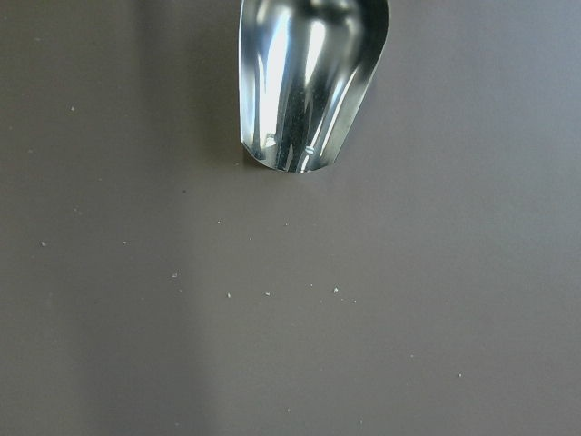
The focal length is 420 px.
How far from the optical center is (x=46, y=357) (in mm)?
306

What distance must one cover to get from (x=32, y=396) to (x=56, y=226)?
0.416ft

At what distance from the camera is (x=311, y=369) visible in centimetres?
32.3

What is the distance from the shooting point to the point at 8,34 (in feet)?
0.961

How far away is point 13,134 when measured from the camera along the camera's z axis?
29.7cm

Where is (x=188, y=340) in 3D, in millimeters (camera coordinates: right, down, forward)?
(-77, 92, 314)

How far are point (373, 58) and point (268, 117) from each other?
0.268 ft

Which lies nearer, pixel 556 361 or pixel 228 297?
pixel 228 297

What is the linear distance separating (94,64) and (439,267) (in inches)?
11.68

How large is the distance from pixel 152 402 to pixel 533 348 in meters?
0.300

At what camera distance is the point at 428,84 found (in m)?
0.318

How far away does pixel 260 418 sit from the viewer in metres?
0.321

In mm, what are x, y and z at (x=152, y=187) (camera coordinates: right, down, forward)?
(-101, -21, 306)

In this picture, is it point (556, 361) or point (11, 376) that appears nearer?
point (11, 376)

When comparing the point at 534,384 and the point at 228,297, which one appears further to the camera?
the point at 534,384

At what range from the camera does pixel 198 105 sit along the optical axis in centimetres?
30.6

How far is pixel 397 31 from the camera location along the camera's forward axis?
0.315 meters

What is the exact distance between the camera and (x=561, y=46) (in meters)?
0.325

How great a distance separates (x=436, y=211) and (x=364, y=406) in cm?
16.2

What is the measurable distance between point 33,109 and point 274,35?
7.02 inches

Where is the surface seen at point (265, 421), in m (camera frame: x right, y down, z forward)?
(-0.020, 0.157, 0.322)
